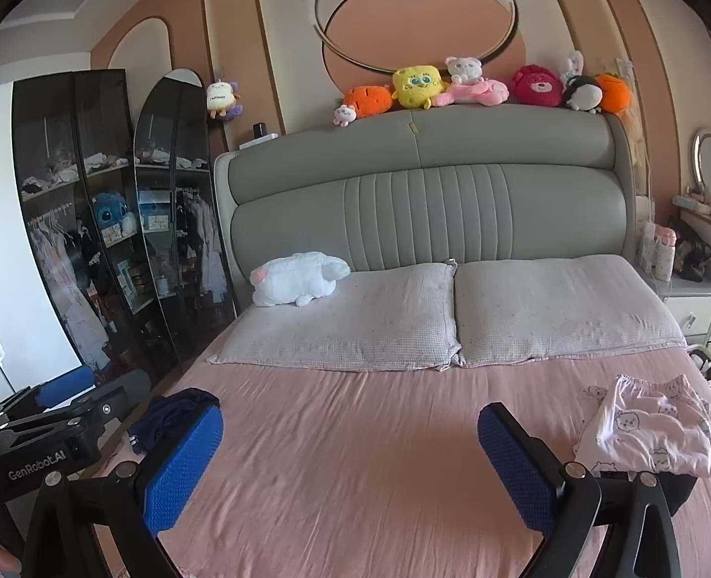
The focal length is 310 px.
Prompt: Find the distance between the spot at pixel (502,293) and the padded grey-green headboard at (427,208). No need to be exact.
Response: 35 cm

Prompt: Looking at this photo, what's the depth of the spot at pixel (542,183)? No need to be exact.
Response: 80 cm

Prompt: Give the depth of the spot at pixel (502,293) relative to the camera. No need to be exact.
Response: 75 cm

Prompt: Quick one: depth of the spot at pixel (371,209)? No need to be exact.
Response: 96 cm

Prompt: Does the spot at pixel (170,329) or the white plush rabbit at (299,278) sit farther from the camera?
Response: The spot at pixel (170,329)

